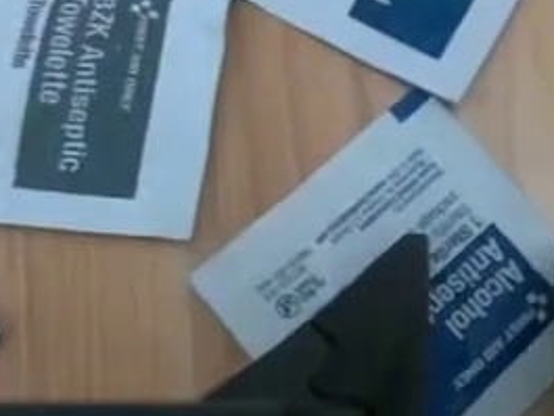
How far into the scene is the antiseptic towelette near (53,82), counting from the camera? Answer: Roughly 125 mm
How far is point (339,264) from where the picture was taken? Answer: Roughly 112 mm
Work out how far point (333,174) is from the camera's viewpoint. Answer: Roughly 115 mm
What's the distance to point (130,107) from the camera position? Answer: Roughly 122 mm
